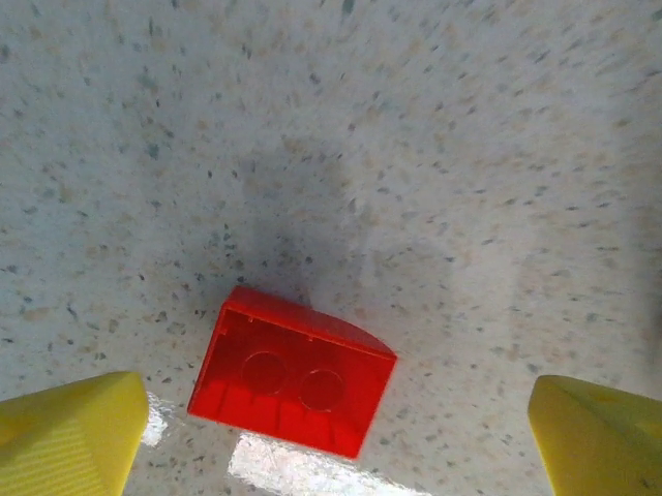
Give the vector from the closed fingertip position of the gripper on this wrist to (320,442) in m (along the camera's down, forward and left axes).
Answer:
(0.018, 0.014, 0.004)

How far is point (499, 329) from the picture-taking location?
0.132m

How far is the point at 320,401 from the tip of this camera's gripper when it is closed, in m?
0.016

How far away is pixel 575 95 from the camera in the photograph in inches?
4.83

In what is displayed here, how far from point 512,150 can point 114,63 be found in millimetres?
119

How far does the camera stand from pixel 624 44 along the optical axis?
0.122m

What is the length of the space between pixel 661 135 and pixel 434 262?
83 millimetres

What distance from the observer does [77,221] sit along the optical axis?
0.382 ft

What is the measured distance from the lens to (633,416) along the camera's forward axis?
69 millimetres

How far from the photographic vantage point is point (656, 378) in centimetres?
14.0

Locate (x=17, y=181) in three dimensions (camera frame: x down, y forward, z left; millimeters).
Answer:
(-19, 113, 89)

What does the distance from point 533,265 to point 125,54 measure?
0.452 ft

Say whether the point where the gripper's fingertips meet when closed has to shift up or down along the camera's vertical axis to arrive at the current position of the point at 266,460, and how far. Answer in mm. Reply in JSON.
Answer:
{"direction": "down", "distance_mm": 36}

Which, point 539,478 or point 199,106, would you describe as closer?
point 199,106

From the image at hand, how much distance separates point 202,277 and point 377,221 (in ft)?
0.183

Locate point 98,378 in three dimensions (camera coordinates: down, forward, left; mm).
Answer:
(28, 85, 49)

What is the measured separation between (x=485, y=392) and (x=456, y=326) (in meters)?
0.026

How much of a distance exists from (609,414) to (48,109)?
151 mm

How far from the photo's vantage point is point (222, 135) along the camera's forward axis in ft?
0.381

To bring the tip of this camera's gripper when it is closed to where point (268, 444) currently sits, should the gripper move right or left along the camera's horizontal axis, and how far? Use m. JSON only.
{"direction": "left", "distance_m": 0.022}

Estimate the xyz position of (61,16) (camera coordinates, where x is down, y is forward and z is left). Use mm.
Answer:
(-63, 108, 73)

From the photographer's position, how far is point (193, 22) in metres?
0.111

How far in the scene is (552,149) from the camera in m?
0.125

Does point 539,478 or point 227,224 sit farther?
point 539,478
